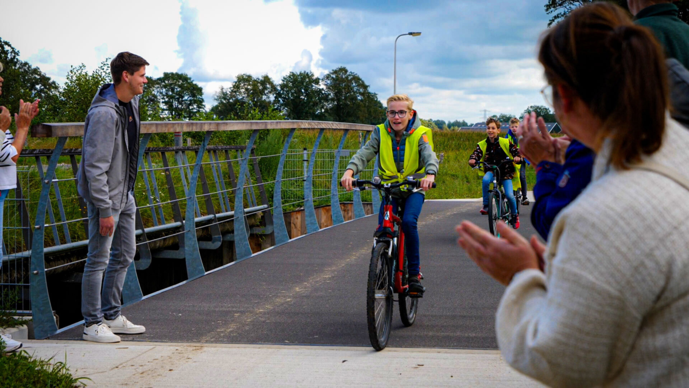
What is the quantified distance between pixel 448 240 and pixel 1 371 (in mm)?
7448

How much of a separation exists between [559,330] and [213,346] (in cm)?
405

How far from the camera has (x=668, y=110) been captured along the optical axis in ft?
4.36

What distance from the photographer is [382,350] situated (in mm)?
4871

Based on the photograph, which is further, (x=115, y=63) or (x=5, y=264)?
(x=5, y=264)

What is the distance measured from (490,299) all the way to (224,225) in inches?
277

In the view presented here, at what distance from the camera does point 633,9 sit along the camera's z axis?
286 cm

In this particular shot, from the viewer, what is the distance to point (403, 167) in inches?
230

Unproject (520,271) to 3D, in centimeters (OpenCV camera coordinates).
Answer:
(36, 16, 150)

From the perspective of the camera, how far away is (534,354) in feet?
4.33

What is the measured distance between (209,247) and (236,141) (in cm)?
935

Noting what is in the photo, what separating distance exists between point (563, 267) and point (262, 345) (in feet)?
13.3

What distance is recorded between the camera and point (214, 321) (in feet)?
19.4

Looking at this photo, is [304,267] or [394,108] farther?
[304,267]

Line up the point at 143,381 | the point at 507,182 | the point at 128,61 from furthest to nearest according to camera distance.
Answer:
the point at 507,182, the point at 128,61, the point at 143,381

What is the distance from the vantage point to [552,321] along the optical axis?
1.28 meters

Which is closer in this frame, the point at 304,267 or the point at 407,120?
the point at 407,120

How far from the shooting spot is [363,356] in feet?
15.5

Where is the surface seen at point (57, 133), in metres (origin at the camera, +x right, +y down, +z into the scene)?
(-2.03, -0.43, 5.21)

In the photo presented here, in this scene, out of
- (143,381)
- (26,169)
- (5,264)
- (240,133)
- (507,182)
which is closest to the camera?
(143,381)

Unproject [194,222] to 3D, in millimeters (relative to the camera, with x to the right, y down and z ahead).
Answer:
(-1584, 297, 7758)

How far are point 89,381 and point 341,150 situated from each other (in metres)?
9.59

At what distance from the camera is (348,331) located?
220 inches
